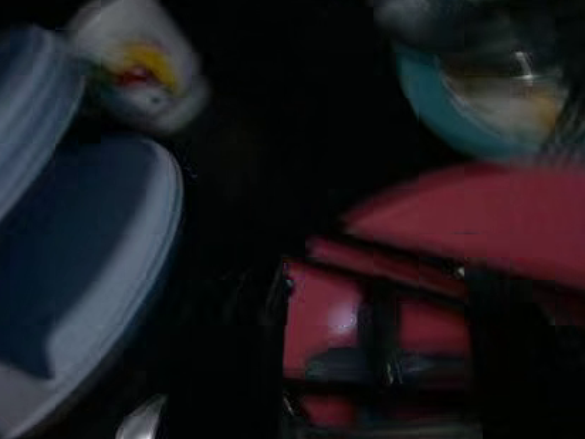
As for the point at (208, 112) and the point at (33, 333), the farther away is the point at (208, 112).
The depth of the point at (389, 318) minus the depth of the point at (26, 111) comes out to -0.046 metres.
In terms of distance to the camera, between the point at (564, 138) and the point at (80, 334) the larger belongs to the point at (80, 334).
